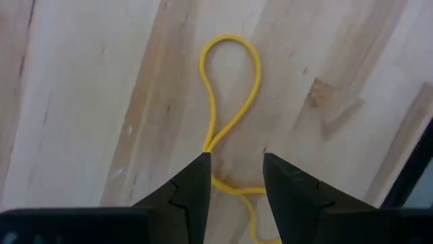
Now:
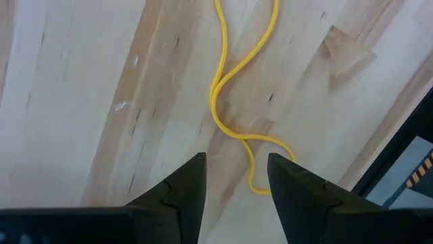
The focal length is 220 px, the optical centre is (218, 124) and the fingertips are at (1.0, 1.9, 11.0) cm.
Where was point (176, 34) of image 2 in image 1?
[166, 105]
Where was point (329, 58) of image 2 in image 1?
[318, 108]
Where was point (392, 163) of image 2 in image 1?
[409, 192]
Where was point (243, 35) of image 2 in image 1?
[230, 98]
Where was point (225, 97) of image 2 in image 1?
[218, 155]
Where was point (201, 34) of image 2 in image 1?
[189, 103]
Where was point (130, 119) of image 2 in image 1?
[128, 183]
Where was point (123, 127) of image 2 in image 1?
[121, 191]
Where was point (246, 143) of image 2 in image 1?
[245, 197]
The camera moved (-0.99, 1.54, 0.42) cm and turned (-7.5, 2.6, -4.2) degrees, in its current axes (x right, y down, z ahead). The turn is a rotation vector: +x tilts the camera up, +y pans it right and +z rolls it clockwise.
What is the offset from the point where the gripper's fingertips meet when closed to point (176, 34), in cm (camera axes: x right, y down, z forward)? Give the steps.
Same point in image 1: (166, 105)
Lens distortion: small
With the camera's turn undone = (166, 105) rotated by (7.5, -2.6, 4.2) degrees = (157, 71)
Shift in y = 71 - 34 = 37 px
Pixels from centre = 71 - 124 = -53 px
Depth = (focal length * move down - pixels from centre * move ahead) / shift = (220 * 1.54 - (-53) * 0.42) / 37 = (338.8 - (-22.26)) / 37 = 361.06 / 37 = 9.8 cm
Right of the camera = (x - centre x) * depth / focal length = (176 - 218) * 9.8 / 220 = -1.9 cm
Down from the camera = (y - centre y) * depth / focal length = (34 - 124) * 9.8 / 220 = -4.0 cm
Offset = (right, down, depth) - fingertips = (-1.9, -4.0, 9.8) - (1.0, 1.9, 11.0) = (-2.9, -5.9, -1.2) cm
Between the fingers? no
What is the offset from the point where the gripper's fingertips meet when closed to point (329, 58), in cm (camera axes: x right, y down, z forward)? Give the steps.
Same point in image 1: (318, 108)
Lens distortion: small
With the camera's turn undone = (318, 108) rotated by (7.5, -2.6, 4.2) degrees = (310, 86)
Shift in y = 86 - 58 = 28 px
Pixels from centre = 86 - 124 = -38 px
Depth = (focal length * move down - pixels from centre * move ahead) / shift = (220 * 1.54 - (-38) * 0.42) / 28 = (338.8 - (-15.96)) / 28 = 354.76 / 28 = 12.7 cm
Right of the camera = (x - centre x) * depth / focal length = (329 - 218) * 12.7 / 220 = 6.4 cm
Down from the camera = (y - centre y) * depth / focal length = (58 - 124) * 12.7 / 220 = -3.8 cm
Offset = (right, down, depth) - fingertips = (6.4, -3.8, 12.7) - (1.0, 1.9, 11.0) = (5.4, -5.7, 1.7) cm
Between the fingers? no
